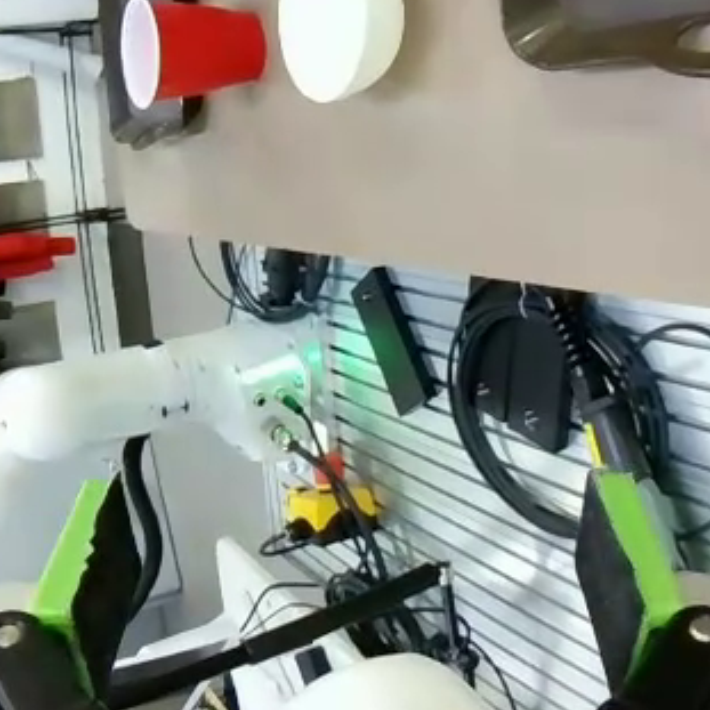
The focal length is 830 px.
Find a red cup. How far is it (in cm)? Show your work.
Location: (186, 49)
Opposite edges: (194, 5), (194, 94)
Span in the image = 94 - 5 = 89 px
Physical span ≈ 7.7 cm
Distance = focal length · physical span / span in the image = 830 · 7.7 / 89 = 71.8 cm
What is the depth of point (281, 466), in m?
1.060
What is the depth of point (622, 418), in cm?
56.3
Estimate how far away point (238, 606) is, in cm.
123.3
